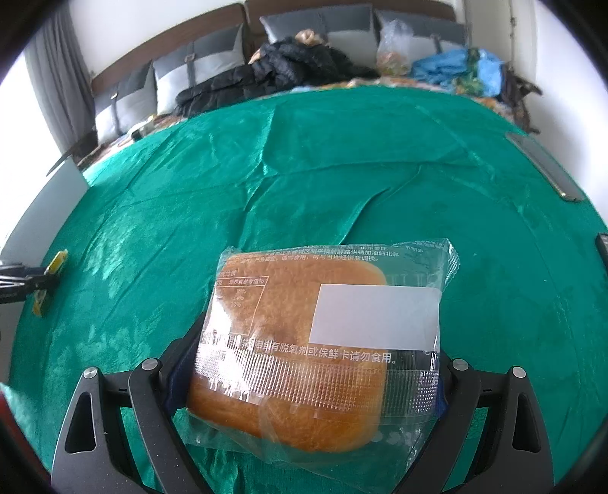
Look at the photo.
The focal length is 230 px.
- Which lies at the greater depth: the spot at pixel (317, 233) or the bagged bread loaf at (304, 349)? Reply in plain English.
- Measured from the camera, the farther of the spot at pixel (317, 233) and the bagged bread loaf at (304, 349) is the spot at pixel (317, 233).
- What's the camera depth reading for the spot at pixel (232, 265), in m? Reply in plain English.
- The range from the camera to the spot at pixel (232, 265) is 0.101 meters.
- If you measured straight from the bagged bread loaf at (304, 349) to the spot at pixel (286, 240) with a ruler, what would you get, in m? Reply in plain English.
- The estimated distance from the spot at pixel (286, 240) to the bagged bread loaf at (304, 349) is 0.096 meters.
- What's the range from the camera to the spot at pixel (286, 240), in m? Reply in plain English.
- From the viewpoint of this photo, the spot at pixel (286, 240) is 0.159 meters away.
